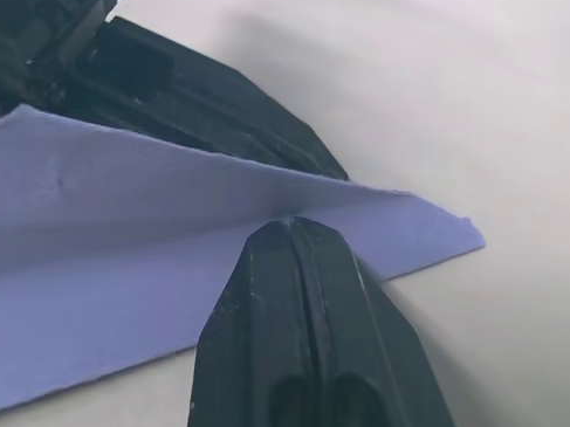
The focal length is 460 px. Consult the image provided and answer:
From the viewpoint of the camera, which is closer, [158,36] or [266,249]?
[266,249]

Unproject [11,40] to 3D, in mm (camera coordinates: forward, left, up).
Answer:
(84, 54, 34)

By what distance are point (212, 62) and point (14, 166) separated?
0.165 feet

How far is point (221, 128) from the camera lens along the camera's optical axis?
0.327ft

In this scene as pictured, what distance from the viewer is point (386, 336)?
2.47 inches

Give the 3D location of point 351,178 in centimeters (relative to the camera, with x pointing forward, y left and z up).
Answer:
(11.9, -1.7, 0.9)

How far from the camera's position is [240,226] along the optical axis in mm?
98

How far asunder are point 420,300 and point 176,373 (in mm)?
52

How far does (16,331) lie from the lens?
9.9 centimetres

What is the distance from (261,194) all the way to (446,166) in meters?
0.049

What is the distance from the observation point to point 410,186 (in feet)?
0.380

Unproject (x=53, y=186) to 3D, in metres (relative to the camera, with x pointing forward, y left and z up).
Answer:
(0.089, 0.047, 0.005)

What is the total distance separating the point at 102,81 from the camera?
9.9 centimetres

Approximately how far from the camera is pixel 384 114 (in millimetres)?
127

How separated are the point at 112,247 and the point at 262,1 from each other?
4.41 inches

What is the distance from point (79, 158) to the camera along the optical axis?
0.280 ft

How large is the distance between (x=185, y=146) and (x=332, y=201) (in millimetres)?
34

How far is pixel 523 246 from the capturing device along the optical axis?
10.5 centimetres

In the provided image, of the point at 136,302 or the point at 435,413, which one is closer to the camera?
the point at 435,413

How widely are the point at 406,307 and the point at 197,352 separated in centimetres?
4.8
